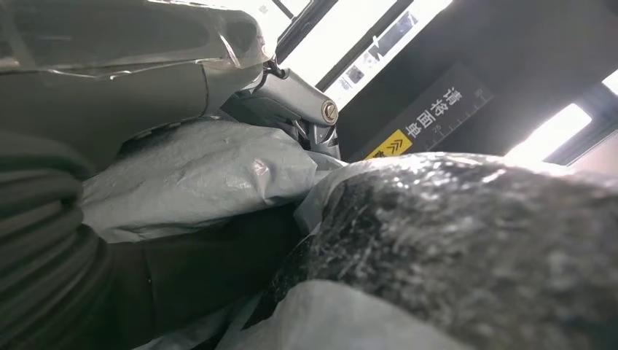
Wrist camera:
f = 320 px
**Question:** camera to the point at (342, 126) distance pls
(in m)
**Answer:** 0.300

